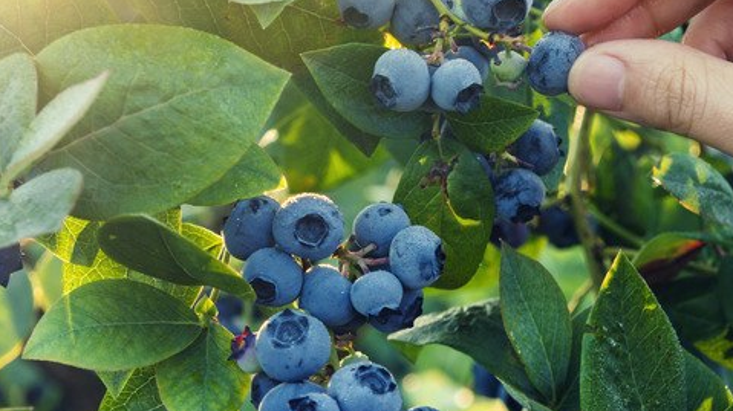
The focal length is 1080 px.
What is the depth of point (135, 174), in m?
0.232
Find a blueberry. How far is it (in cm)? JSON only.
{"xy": [366, 398], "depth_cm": 25.2}
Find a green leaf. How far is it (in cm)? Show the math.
Pixel: (156, 113)
Edge pixels: (43, 159), (285, 80)
Size in pixels = √((285 − 43)² + (159 − 80)²) = 255 px
Real size ≈ 5.4 cm
Depth = focal length × real size / size in pixels = 1080 × 5.4 / 255 = 22.9 cm
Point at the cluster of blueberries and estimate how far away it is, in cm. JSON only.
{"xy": [328, 313], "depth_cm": 26.8}
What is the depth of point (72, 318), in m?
0.246
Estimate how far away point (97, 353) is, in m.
0.245
